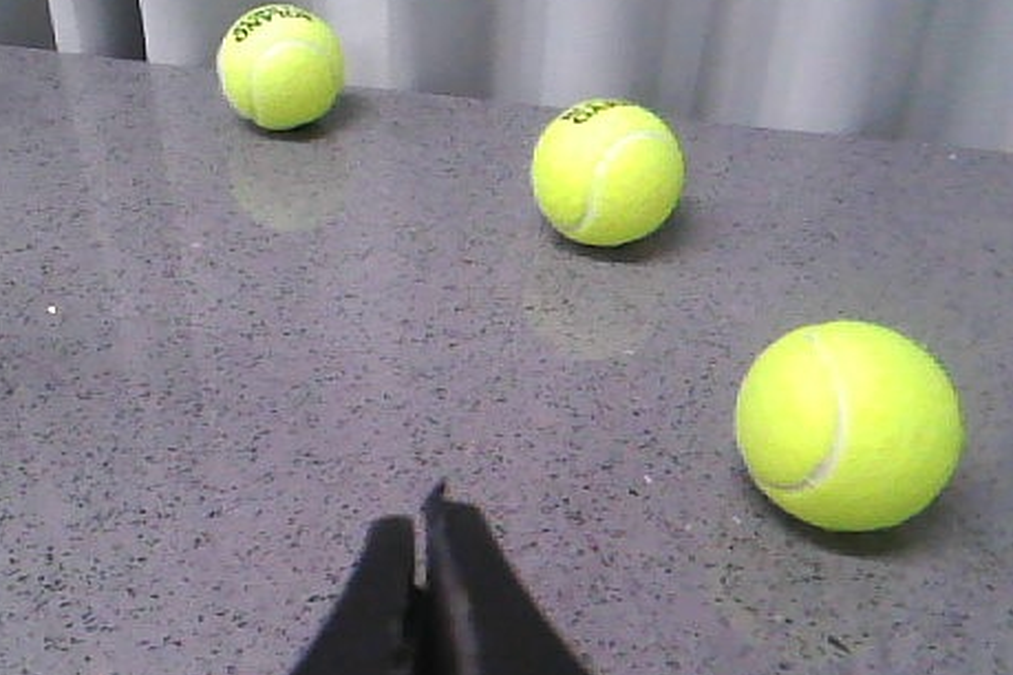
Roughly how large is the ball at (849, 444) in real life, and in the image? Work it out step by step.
Physical size ≈ 6.5 cm
Edges: (849, 320), (849, 530)
Apparent size = 530 - 320 = 210 px
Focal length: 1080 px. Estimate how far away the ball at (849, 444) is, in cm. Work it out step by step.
Distance from the camera = focal length * physical size / apparent size = 1080 * 6.5 / 210 = 33.4 cm
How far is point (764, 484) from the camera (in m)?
0.347
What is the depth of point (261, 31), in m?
0.569
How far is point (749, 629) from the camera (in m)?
0.316
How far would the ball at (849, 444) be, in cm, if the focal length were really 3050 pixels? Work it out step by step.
Distance from the camera = focal length * physical size / apparent size = 3050 * 6.5 / 210 = 94.4 cm
